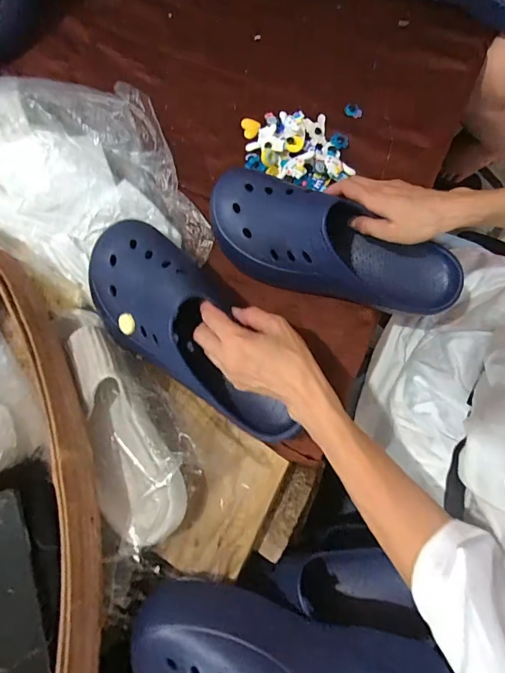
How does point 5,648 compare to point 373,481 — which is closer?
point 373,481

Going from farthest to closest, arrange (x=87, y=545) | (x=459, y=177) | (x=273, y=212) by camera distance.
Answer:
1. (x=459, y=177)
2. (x=273, y=212)
3. (x=87, y=545)

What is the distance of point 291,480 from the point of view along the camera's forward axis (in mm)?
512

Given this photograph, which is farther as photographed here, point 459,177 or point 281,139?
point 459,177

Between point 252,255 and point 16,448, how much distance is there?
32.5 centimetres

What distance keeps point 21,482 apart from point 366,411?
0.388 m

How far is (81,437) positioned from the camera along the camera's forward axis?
43.7cm

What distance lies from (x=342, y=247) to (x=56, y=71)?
56.9cm

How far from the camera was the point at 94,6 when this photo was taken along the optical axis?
647mm

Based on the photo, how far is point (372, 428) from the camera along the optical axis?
0.541 metres

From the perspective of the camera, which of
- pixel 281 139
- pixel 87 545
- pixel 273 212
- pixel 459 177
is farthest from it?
pixel 459 177

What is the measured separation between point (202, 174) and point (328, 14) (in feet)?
1.189

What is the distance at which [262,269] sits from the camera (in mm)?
480

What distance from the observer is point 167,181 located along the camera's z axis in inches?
19.20

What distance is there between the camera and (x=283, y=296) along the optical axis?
516 mm

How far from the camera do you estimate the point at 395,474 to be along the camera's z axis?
37.1cm

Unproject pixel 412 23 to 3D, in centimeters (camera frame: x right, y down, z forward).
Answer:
(25.1, -48.9, 55.3)

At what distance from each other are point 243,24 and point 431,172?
40.4 cm

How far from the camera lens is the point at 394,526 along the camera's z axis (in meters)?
0.351

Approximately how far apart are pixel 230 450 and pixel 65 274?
0.943 ft

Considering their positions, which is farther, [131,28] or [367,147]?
[131,28]

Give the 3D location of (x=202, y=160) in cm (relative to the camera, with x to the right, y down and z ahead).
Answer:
(-7.3, -26.5, 58.5)

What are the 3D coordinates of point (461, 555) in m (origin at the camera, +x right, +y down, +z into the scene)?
(0.153, 0.154, 0.322)
